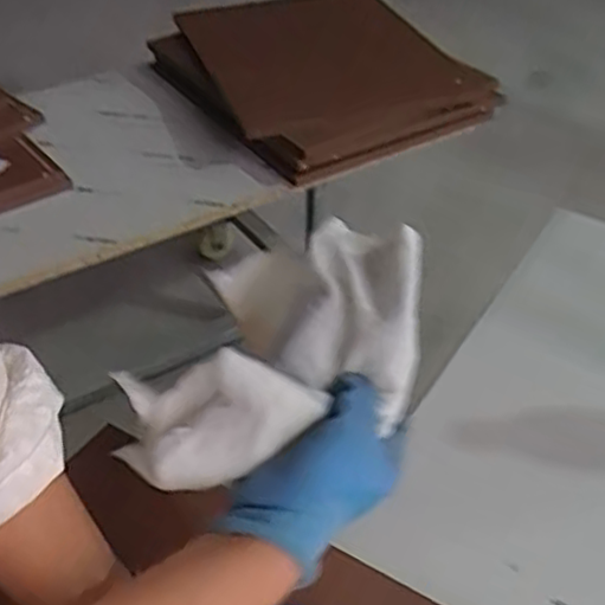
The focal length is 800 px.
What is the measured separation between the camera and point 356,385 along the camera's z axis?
471 millimetres

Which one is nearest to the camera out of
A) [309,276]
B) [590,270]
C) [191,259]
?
[309,276]

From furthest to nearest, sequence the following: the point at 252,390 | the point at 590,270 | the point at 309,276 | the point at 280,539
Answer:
the point at 590,270 → the point at 309,276 → the point at 252,390 → the point at 280,539

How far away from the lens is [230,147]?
60.41 inches

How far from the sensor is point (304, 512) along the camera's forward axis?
1.344 ft

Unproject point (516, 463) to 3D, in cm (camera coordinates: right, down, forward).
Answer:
(16.9, 12.8, 63.3)

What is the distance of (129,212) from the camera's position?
1.425 meters

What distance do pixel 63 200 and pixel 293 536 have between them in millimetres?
1164

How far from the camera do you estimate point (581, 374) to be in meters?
0.698

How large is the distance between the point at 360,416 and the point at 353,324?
0.208 feet

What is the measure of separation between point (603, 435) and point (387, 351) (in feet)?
0.894

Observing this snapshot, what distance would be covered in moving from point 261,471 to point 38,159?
1210 mm

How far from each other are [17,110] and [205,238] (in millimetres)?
652

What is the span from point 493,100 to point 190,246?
34.86 inches

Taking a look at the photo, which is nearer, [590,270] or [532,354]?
[532,354]

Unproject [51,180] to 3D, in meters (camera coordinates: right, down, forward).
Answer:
(-0.457, -0.221, 1.466)

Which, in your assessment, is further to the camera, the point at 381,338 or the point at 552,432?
the point at 552,432

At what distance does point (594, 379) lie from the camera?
2.272 ft

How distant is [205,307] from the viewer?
2.049 m

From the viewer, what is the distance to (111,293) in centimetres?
217.4

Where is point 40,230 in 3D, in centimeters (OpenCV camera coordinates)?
(-44.9, -12.3, 137.6)

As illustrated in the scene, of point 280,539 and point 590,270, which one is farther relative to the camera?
point 590,270

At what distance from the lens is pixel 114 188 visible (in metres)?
1.474
